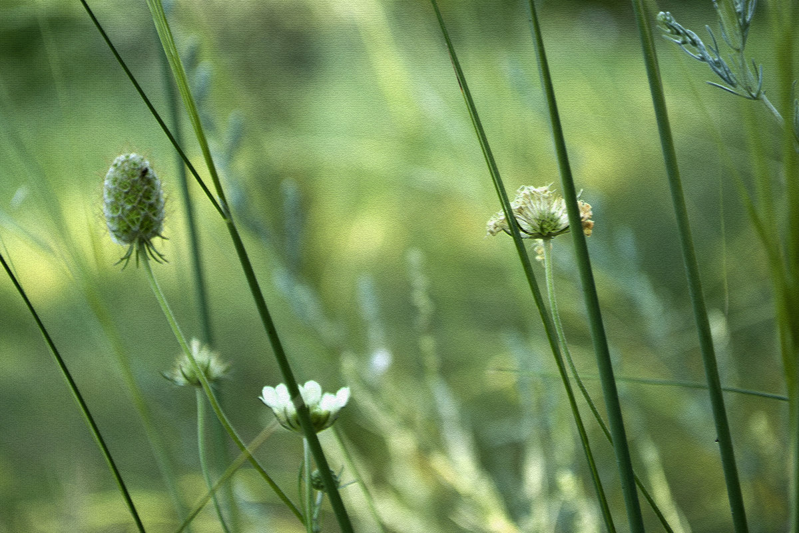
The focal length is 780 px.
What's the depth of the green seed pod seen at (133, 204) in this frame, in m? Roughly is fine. Around 0.15 meters.
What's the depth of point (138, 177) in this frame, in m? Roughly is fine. Around 0.16 meters.
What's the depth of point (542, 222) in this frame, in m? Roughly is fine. Around 0.16 meters.
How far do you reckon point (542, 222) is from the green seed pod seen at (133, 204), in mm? Around 82 millimeters.
